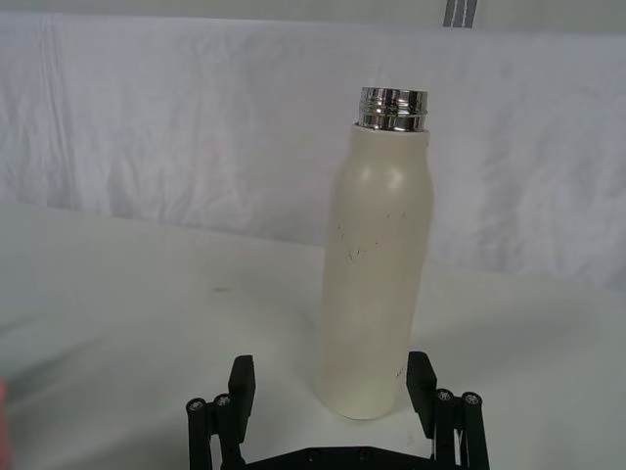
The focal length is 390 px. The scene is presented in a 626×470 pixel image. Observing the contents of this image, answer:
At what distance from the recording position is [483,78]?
506mm

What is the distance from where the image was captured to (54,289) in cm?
44.5

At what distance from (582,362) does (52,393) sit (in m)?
0.467

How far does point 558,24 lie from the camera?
61.5 centimetres

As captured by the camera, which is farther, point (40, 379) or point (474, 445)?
point (40, 379)

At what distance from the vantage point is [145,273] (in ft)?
1.622

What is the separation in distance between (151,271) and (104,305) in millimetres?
89

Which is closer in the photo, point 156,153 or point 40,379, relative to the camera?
point 40,379

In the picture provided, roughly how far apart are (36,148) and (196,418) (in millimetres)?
739

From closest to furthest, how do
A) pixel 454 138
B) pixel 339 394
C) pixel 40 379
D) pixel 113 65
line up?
pixel 339 394 < pixel 40 379 < pixel 454 138 < pixel 113 65

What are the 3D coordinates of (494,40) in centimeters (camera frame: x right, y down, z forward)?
(22.9, -25.8, 49.0)

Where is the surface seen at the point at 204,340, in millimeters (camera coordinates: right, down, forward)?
(-107, 96, 371)

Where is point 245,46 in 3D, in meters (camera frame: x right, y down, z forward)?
(-0.102, -0.278, 0.547)

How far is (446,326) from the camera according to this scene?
1.359 feet

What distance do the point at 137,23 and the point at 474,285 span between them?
0.618 m

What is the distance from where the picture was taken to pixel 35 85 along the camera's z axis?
638 millimetres

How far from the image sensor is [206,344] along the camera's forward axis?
0.366 meters

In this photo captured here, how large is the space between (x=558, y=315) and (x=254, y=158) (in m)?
0.465

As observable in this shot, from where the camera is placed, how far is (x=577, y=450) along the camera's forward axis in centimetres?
27.2

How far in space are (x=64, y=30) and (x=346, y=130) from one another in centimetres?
47.0

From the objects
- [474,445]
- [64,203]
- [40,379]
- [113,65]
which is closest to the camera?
[474,445]

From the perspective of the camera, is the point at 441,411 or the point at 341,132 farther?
the point at 341,132

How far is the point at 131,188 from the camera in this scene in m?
0.670
